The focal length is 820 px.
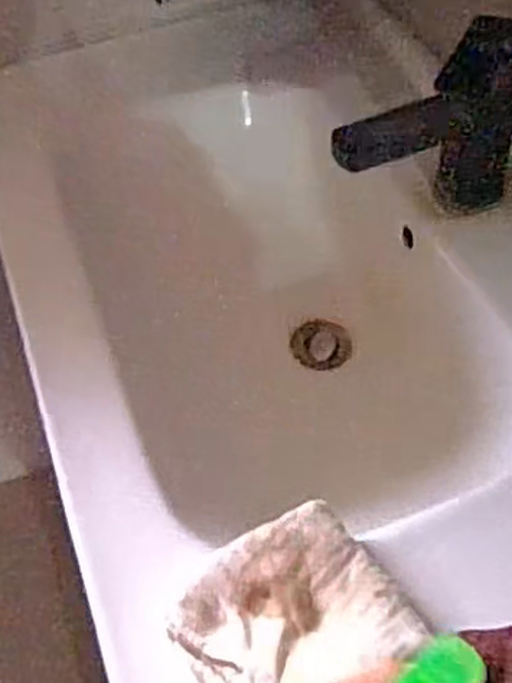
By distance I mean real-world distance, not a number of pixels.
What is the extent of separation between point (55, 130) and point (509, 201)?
1.612ft

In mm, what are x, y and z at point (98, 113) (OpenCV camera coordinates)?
(-177, -256, 902)

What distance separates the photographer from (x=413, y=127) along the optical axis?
2.044 ft

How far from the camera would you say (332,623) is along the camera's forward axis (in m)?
0.490

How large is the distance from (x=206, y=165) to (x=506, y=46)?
38.0 centimetres

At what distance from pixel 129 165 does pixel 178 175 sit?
0.187ft

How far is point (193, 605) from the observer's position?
0.496 m

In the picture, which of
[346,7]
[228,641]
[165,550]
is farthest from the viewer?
[346,7]

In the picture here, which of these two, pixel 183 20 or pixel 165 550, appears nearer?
pixel 165 550

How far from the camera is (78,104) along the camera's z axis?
0.897 metres

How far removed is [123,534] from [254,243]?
1.403ft

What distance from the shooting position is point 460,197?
710 mm

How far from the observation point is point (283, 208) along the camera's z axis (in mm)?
896

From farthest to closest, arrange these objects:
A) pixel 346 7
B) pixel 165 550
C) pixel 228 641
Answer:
pixel 346 7, pixel 165 550, pixel 228 641

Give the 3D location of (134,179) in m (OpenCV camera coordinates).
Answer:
(-0.138, -0.184, 0.920)

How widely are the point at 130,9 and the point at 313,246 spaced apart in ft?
1.083

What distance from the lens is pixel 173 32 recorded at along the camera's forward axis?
888 millimetres

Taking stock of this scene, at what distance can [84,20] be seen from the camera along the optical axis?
0.877m

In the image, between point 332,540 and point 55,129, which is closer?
point 332,540

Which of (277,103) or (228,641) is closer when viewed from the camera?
(228,641)

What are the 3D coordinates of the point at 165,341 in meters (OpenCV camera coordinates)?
(-0.091, -0.001, 0.826)

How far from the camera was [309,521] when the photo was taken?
523mm

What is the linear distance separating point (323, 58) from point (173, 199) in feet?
0.748
